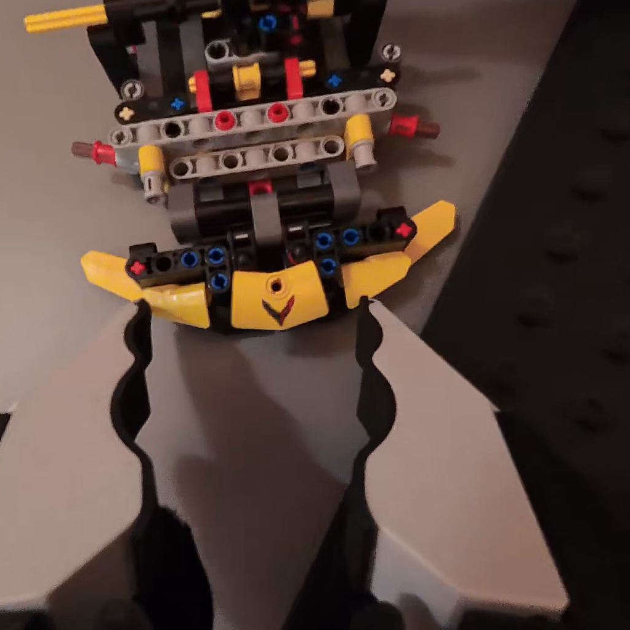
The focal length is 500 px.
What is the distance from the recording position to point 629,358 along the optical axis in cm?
14.8

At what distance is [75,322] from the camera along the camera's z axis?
16.2 centimetres

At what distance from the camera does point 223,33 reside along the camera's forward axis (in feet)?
0.50

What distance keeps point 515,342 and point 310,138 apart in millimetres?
86

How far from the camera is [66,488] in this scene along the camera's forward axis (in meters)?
0.07

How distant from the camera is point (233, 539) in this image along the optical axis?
152 mm

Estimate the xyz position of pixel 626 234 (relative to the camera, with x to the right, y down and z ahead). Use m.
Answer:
(0.089, -0.022, 0.157)

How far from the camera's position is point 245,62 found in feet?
0.49

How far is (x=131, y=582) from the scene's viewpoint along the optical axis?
0.07 m

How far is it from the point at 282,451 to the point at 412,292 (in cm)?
6.9

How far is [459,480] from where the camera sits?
0.08 m

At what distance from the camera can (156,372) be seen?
0.16 metres

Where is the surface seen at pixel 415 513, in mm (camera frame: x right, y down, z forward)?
(14, 29, 73)

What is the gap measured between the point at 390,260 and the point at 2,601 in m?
0.13

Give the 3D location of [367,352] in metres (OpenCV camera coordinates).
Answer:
(0.013, 0.010, 0.129)
